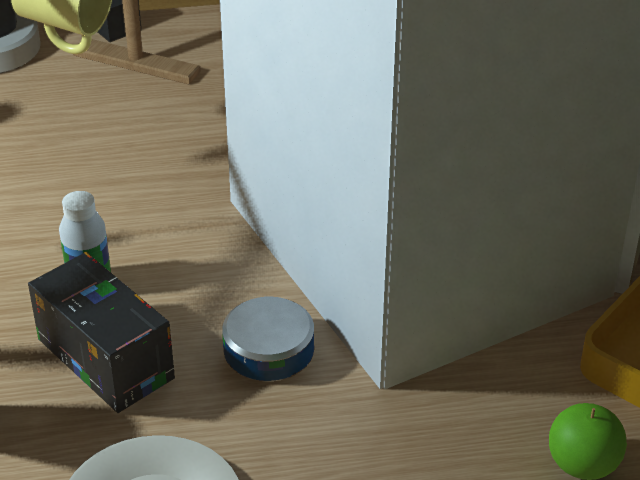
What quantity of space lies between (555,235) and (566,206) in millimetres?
32

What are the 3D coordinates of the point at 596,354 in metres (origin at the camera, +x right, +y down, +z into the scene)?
(0.249, 0.103, 1.217)

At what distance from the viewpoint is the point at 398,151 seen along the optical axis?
1.059 m

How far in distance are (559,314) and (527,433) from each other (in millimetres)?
155

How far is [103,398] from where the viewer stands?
3.999ft

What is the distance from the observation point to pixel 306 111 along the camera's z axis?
46.53 inches

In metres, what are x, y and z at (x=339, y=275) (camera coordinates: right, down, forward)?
(0.018, 0.032, 1.234)

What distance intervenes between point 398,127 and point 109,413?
385mm

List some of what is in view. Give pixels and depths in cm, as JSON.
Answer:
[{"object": "can", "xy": [268, 339], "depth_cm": 123.2}]

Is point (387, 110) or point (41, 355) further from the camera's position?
point (41, 355)

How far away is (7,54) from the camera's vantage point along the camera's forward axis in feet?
5.291

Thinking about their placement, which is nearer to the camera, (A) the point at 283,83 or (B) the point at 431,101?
(B) the point at 431,101

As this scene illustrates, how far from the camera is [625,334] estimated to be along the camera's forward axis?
128.4 cm

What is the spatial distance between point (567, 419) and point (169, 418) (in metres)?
0.350

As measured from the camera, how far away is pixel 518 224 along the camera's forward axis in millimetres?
1188

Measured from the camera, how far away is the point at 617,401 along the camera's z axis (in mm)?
1222

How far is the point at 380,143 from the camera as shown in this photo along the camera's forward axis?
1.070m
